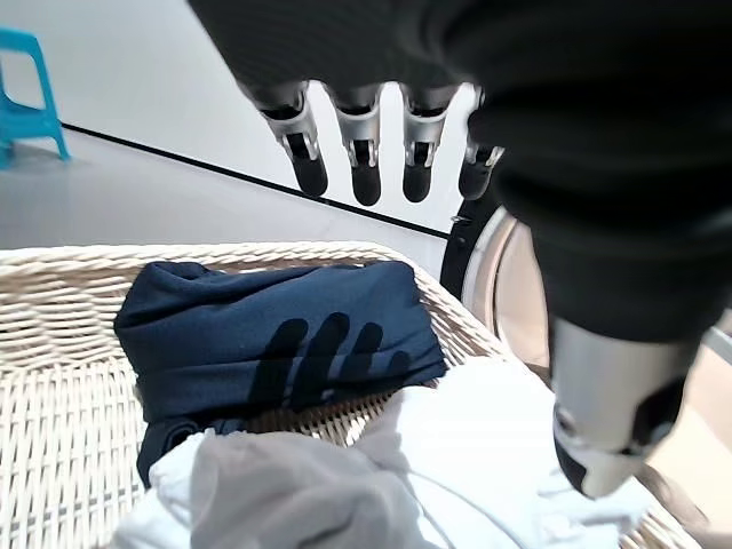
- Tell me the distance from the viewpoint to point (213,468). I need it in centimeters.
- 14.4 cm
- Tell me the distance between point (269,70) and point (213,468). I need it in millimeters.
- 142 mm
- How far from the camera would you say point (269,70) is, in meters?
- 0.077 m
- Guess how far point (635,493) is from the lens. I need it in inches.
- 7.0 in
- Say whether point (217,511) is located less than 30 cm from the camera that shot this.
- Yes
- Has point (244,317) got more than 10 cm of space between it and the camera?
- Yes
